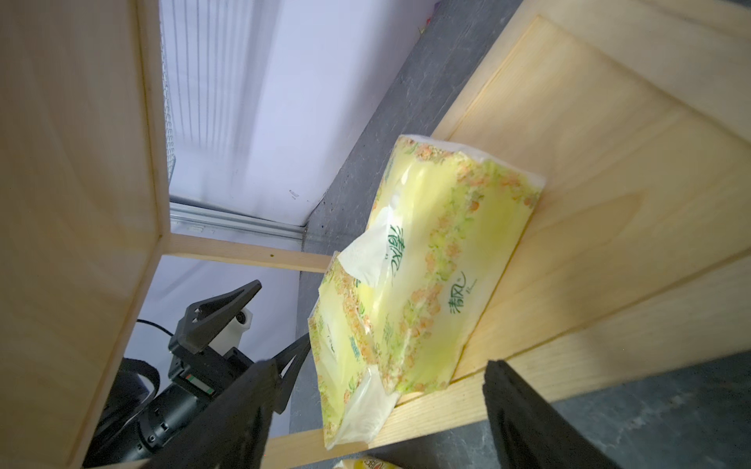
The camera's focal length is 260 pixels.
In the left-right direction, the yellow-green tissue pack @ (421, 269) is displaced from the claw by 2.2cm right.
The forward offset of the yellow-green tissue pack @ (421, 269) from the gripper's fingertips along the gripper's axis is 5.3cm.
